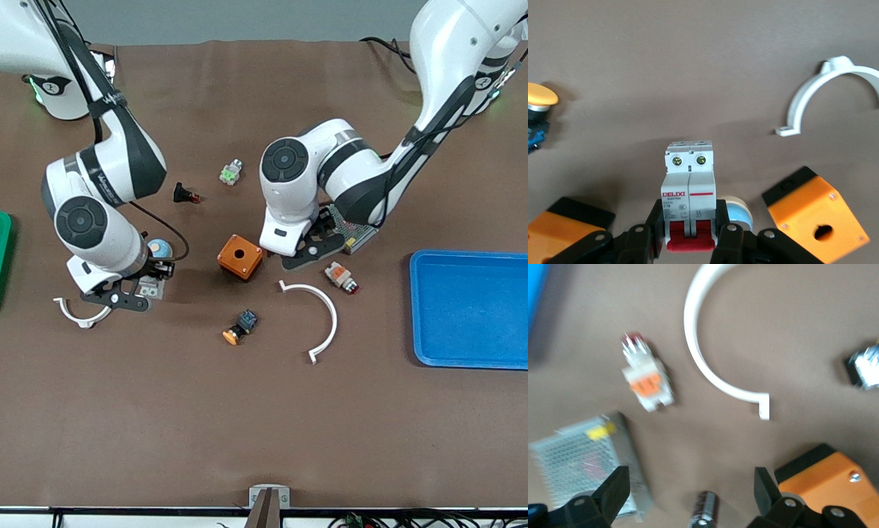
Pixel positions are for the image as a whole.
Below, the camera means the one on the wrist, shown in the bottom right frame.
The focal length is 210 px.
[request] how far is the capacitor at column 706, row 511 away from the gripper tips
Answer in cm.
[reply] 9.1 centimeters
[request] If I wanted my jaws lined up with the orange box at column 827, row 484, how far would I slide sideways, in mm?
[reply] 122 millimeters to the right
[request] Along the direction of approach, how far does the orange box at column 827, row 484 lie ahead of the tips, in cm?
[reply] 2.6 centimeters
